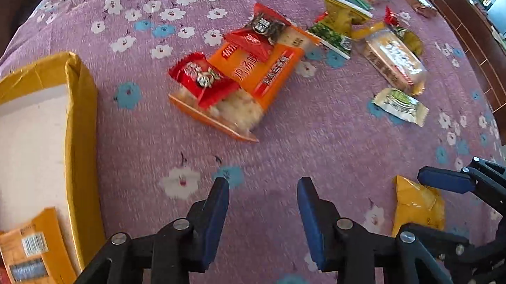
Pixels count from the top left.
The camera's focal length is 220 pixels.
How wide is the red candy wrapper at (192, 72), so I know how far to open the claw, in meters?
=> about 0.021 m
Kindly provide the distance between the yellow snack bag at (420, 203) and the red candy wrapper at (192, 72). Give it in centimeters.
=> about 18.9 cm
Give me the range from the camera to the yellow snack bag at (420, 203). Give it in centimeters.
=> about 12.6 cm
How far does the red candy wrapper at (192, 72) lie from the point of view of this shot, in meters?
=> about 0.126 m
